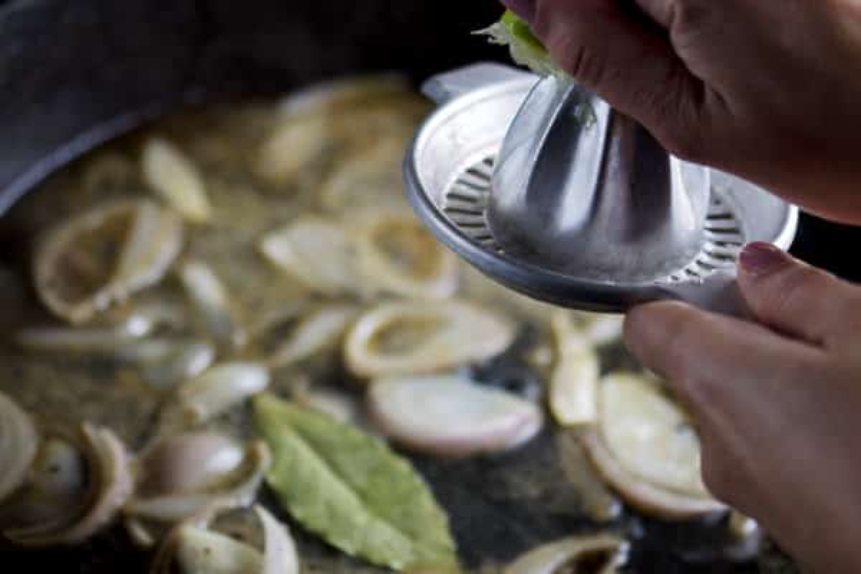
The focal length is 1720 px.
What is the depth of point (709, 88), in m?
0.347
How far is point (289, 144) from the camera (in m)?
0.662
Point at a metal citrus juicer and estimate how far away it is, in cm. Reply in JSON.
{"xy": [580, 197], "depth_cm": 39.4}
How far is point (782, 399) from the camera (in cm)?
33.0
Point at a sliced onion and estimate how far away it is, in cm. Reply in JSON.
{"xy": [451, 415], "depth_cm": 51.0}
